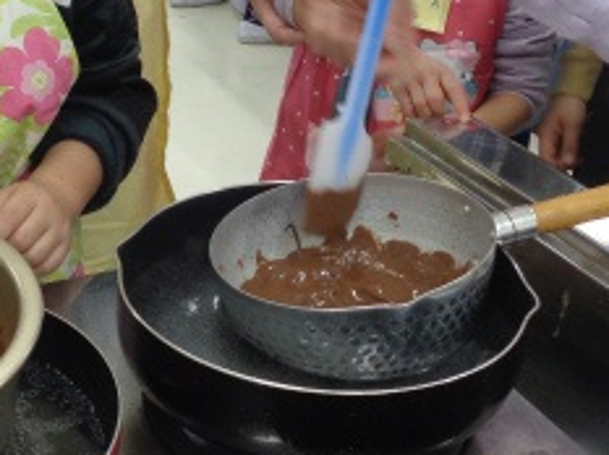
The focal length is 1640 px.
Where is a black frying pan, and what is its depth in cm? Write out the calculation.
Pixel: (286, 393)
Edge pixels: (118, 309), (495, 409)
Size in pixels = sqrt((495 - 118)**2 + (409 - 309)**2) = 390 px
Physical size ~ 22.6 cm
Depth = focal length * physical size / size in pixels = 1640 * 22.6 / 390 = 95.0 cm
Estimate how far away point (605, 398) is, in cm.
114.5
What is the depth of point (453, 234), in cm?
113.0
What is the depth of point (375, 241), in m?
1.14
